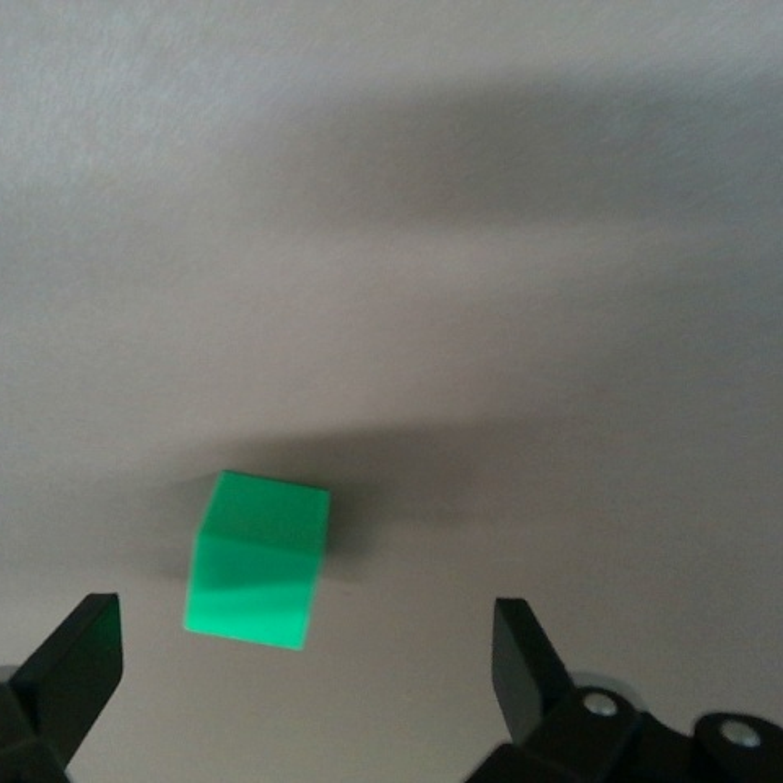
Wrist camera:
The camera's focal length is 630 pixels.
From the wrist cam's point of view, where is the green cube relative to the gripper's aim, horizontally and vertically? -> left: 1.3 cm, up: 1.9 cm
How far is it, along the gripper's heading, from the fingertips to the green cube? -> 0.5 cm
